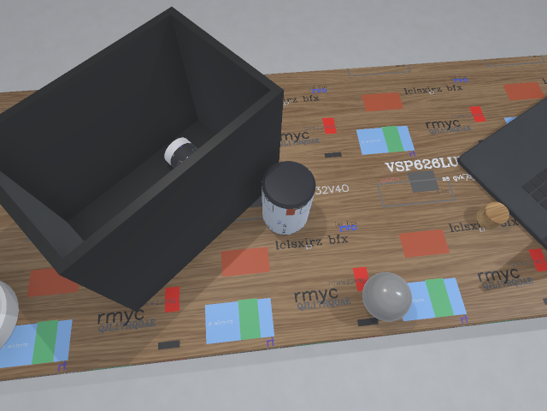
1. the camera and the cylinder @ (492, 215) less than 45 cm apart?
1: Yes
2: No
2
2. What's the camera depth reading for the spot at (117, 56)?
1: 13 cm
2: 46 cm
3: 25 cm
4: 84 cm
2
3. nearer the camera? the spot at (504, 135) or the ball @ (387, 296)
1: the spot at (504, 135)
2: the ball @ (387, 296)
2
4. How much distance separates the camera from the can @ (287, 197)?
1: 12 cm
2: 49 cm
3: 6 cm
4: 25 cm
2
5. Depth estimate for the spot at (234, 79), please.
1: 100 cm
2: 47 cm
3: 22 cm
2
